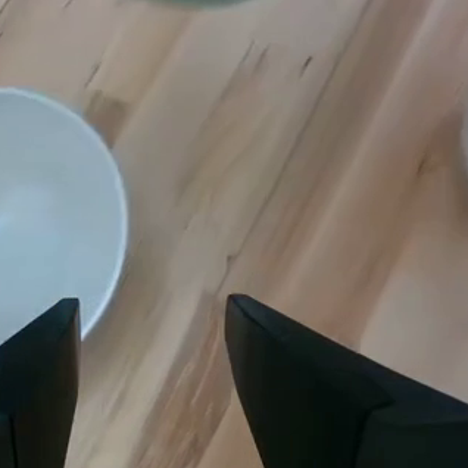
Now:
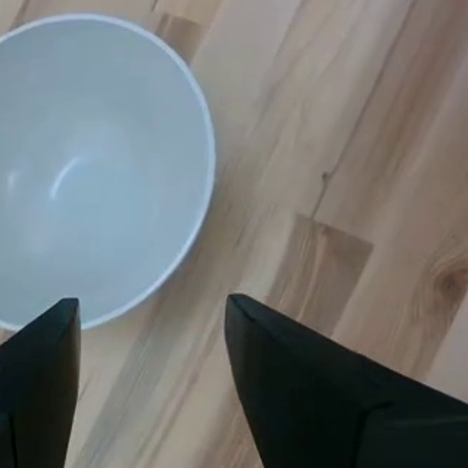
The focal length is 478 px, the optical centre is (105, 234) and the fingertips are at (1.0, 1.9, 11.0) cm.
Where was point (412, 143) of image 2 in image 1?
[305, 235]
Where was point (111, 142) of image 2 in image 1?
[32, 210]
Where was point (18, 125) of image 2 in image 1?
out of view
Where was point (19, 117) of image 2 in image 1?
out of view
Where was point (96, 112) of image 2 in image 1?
[20, 181]
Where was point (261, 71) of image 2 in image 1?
[179, 157]
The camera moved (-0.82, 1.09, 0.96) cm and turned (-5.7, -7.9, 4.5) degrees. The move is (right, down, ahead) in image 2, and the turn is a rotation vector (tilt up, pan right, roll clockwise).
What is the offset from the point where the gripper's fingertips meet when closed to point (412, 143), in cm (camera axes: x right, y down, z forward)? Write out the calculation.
Same point in image 1: (305, 235)
Lens distortion: small, but the shift is too small to rely on once the turn is undone
Depth by eye ≈ 23.8 cm
Right of the camera ≈ 15.5 cm
Down from the camera ≈ -4.6 cm
Offset = (right, down, depth) - fingertips = (15.5, -4.6, 23.8) - (1.0, 1.9, 11.0) = (14.5, -6.5, 12.8) cm
Is that point where the fingertips would close? no
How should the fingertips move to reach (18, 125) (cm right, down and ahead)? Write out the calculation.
Same point in image 1: out of view, so can't triangulate
Depth by eye ≈ 26.7 cm
Right of the camera = (x - centre x) · depth / focal length = (18 - 105) · 26.7 / 478 = -4.9 cm
Down from the camera = (y - centre y) · depth / focal length = (125 - 234) · 26.7 / 478 = -6.1 cm
Offset = (right, down, depth) - fingertips = (-4.9, -6.1, 26.7) - (1.0, 1.9, 11.0) = (-5.9, -8.0, 15.7) cm
Is that point where the fingertips would close? no
